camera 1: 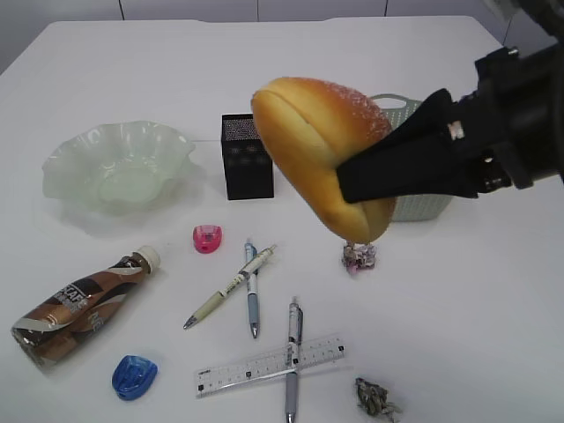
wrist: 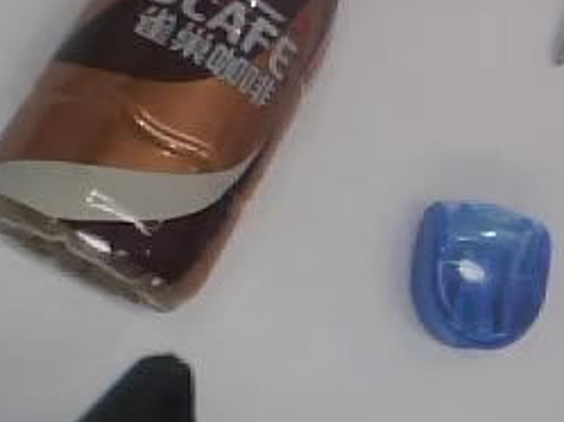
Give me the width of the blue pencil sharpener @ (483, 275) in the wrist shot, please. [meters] 0.038
